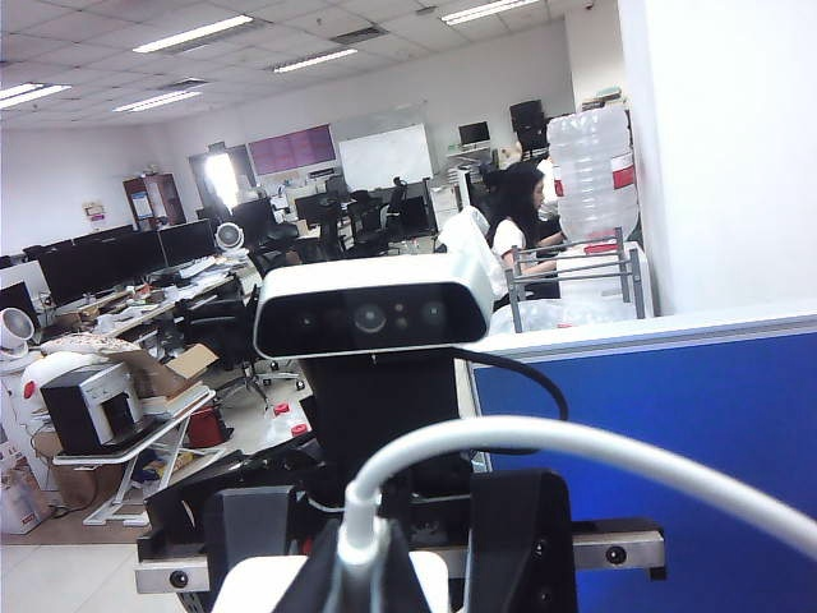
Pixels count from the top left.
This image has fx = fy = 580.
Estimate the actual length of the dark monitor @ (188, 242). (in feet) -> 1.2ft
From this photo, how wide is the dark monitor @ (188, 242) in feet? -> 0.8ft
